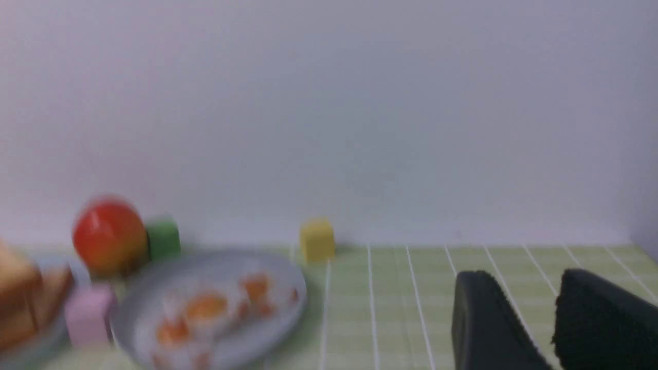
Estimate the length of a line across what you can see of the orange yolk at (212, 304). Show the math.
Physical size: about 3.7 cm
Opposite edges: (186, 308), (227, 303)
Size in pixels = sqrt((227 - 186)^2 + (308 - 303)^2) = 41 px
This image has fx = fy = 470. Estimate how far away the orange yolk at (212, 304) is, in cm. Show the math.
Distance from the camera = focal length * physical size / size in pixels = 470 * 3.7 / 41 = 42.4 cm
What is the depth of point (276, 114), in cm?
55.6
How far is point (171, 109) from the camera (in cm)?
56.2
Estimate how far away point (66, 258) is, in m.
0.628
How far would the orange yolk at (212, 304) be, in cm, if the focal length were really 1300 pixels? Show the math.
Distance from the camera = focal length * physical size / size in pixels = 1300 * 3.7 / 41 = 117.3 cm
